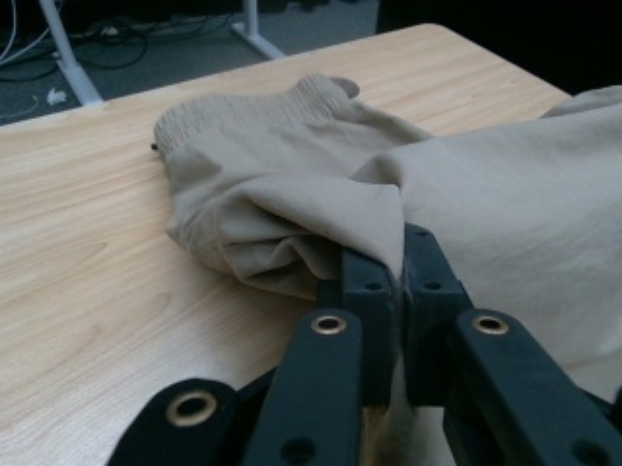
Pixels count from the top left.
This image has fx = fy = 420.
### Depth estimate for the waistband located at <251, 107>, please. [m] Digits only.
0.354

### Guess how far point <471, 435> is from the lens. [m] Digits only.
0.067

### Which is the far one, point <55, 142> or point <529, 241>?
point <55, 142>

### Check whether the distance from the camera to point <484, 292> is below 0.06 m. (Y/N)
N.

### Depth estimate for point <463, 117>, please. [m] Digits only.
0.442

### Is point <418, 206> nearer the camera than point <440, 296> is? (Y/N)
N.

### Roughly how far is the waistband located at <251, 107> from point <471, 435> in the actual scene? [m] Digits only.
0.327

